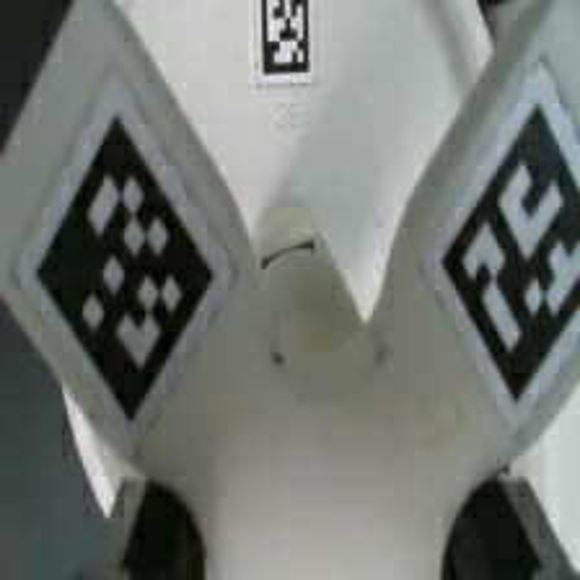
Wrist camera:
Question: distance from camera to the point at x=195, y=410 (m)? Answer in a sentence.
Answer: The estimated depth of the point at x=195, y=410 from the camera is 0.069 meters.

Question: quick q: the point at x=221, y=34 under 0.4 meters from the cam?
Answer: Yes

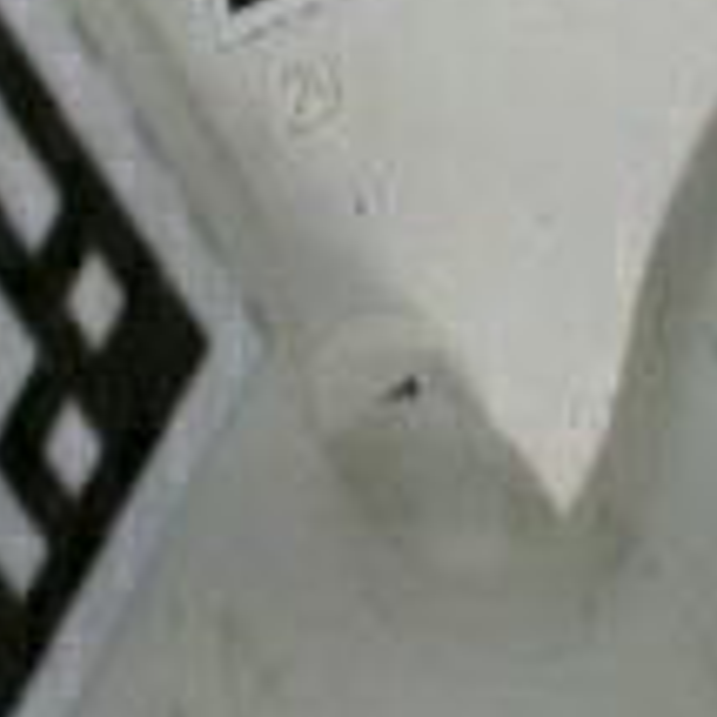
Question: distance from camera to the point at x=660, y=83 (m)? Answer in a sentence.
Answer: The estimated depth of the point at x=660, y=83 from the camera is 0.176 meters.

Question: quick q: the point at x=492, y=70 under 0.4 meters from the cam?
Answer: Yes

